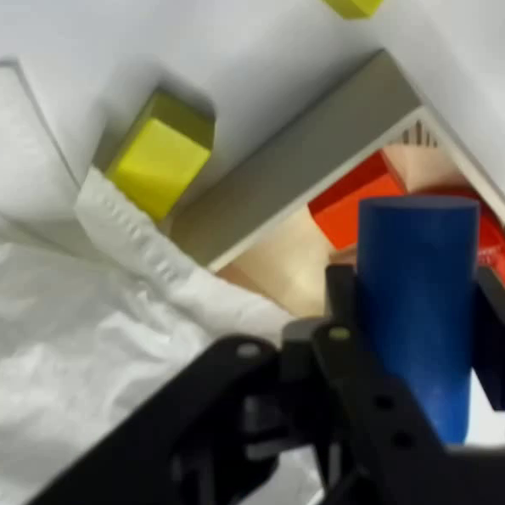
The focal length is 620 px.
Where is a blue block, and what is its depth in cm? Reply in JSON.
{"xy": [418, 329], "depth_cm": 14.2}
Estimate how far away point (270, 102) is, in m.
0.293
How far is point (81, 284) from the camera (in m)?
0.268
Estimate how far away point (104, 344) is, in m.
0.256
